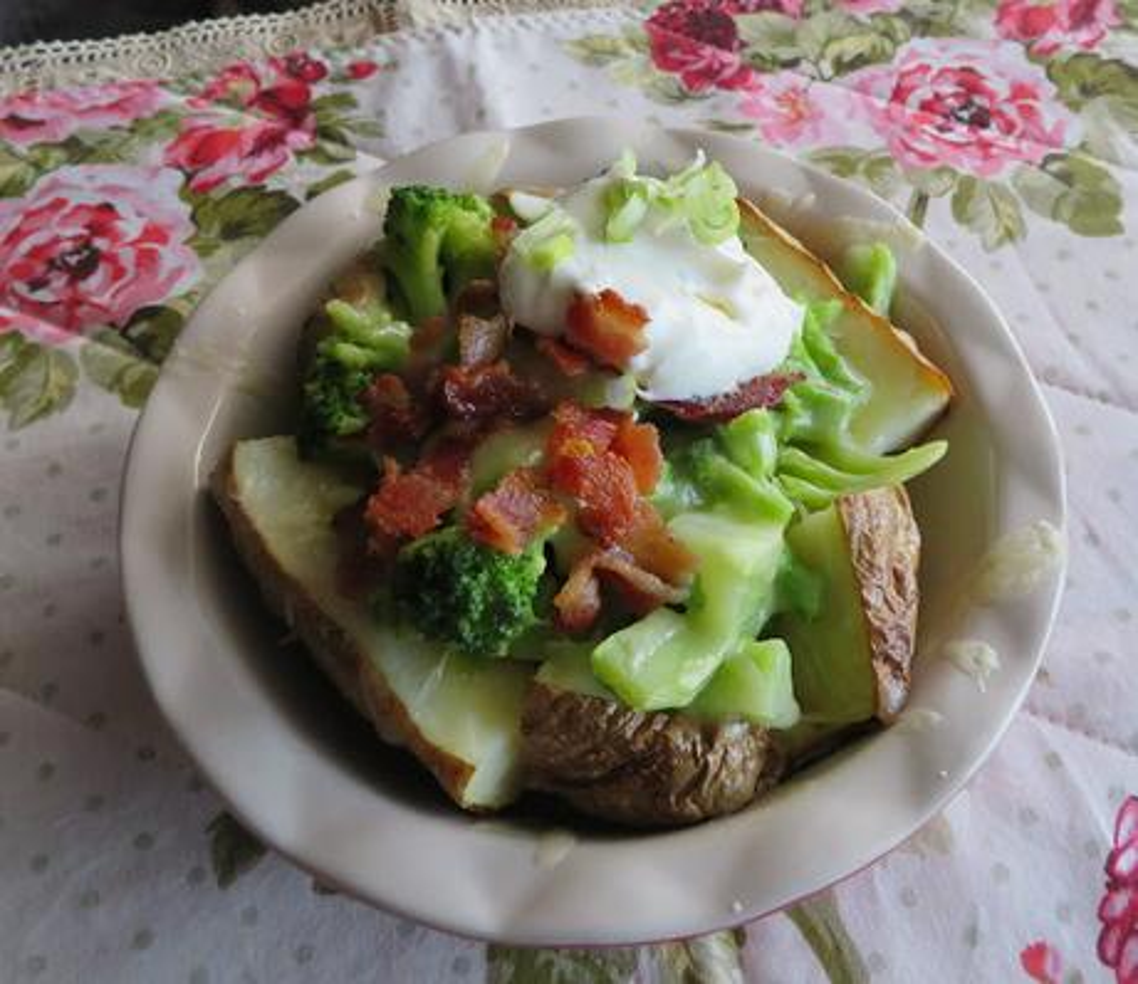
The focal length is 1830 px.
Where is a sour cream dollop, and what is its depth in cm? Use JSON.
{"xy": [674, 292], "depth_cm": 33.9}
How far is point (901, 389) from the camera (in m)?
0.364
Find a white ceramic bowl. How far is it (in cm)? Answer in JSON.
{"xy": [382, 787], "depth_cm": 32.1}
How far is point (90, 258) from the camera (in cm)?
46.0
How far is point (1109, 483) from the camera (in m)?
0.414
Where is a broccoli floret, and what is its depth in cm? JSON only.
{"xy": [347, 369], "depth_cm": 34.9}
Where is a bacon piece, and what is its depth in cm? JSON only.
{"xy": [735, 399], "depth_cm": 34.2}
